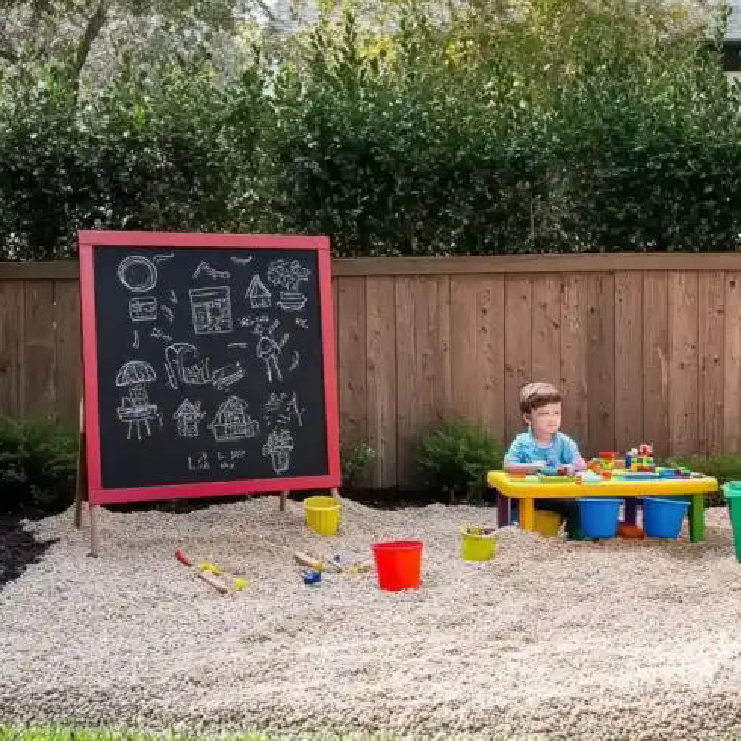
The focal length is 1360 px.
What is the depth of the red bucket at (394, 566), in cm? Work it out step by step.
Edge pixels: (397, 540), (397, 591)
Actual size ≈ 21.5 cm
Size in pixels = 591 - 540 = 51 px
Depth = focal length · actual size / size in pixels = 1360 · 21.5 / 51 = 573.3 cm
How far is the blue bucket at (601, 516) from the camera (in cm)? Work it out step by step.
Edge pixels: (576, 503), (621, 503)
Actual size ≈ 22.6 cm
Size in pixels = 621 - 576 = 45 px
Depth = focal length · actual size / size in pixels = 1360 · 22.6 / 45 = 683.0 cm
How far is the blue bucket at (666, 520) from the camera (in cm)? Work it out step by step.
Edge pixels: (642, 507), (689, 507)
Actual size ≈ 23.6 cm
Size in pixels = 689 - 642 = 47 px
Depth = focal length · actual size / size in pixels = 1360 · 23.6 / 47 = 682.9 cm
